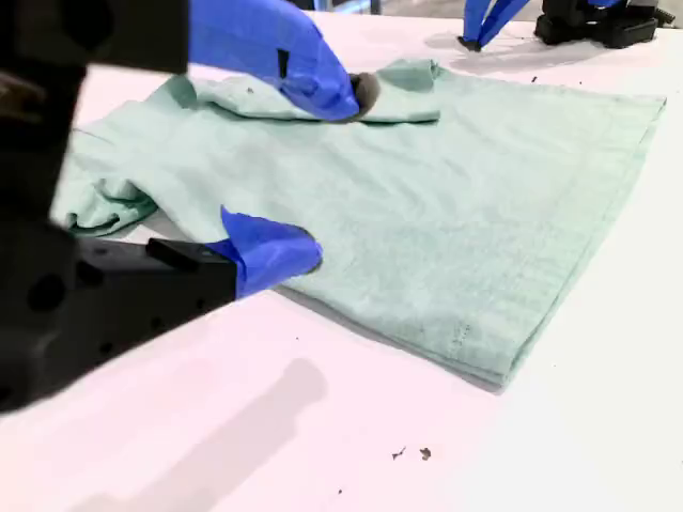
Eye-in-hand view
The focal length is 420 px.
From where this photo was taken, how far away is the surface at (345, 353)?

The surface at (345, 353) sits about 22.2 cm away.

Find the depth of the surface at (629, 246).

Roughly 25.5 cm from the viewpoint.

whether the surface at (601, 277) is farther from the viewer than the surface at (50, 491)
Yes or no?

yes

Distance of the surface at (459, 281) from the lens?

24.0 cm from the camera.

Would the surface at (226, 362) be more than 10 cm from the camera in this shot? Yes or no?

yes

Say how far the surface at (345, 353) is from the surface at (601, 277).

Around 15.3 cm.

